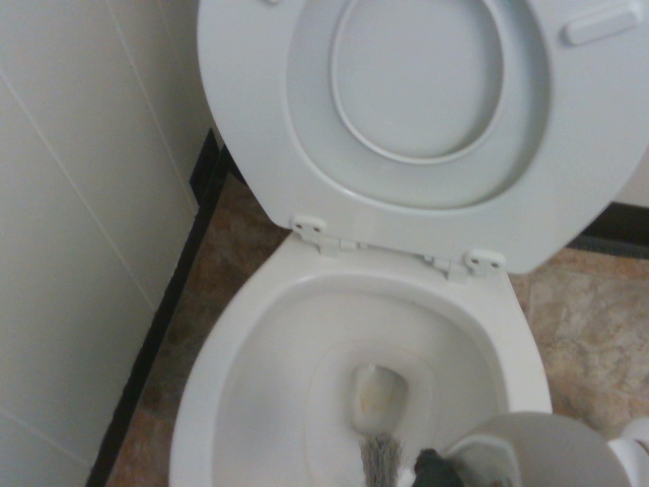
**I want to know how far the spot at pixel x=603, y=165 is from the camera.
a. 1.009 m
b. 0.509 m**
b

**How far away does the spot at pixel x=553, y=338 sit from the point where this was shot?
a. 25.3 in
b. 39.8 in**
b

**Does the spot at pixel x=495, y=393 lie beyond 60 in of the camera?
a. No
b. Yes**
a

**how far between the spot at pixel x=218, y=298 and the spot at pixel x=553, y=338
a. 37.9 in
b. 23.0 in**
b

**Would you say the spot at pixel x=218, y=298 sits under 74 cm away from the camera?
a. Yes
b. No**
b

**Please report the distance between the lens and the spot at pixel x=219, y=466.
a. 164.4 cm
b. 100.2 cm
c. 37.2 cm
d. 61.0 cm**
d

